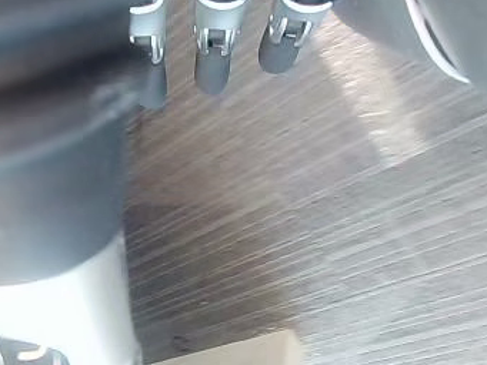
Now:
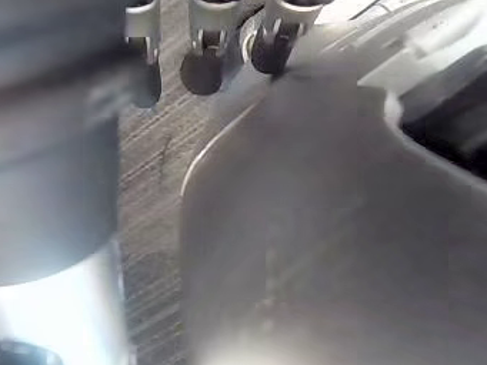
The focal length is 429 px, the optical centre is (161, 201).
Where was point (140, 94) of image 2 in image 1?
on the gripper
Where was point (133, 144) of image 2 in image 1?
hidden
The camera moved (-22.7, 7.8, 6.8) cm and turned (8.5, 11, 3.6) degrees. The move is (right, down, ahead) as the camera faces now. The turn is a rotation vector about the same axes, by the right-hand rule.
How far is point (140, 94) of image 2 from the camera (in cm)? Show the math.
Same point in image 1: it moves with the camera, so can't triangulate
Estimated depth ≈ 6.1 cm
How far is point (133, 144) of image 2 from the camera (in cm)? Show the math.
Same point in image 1: hidden, so can't triangulate
Estimated depth ≈ 65.1 cm
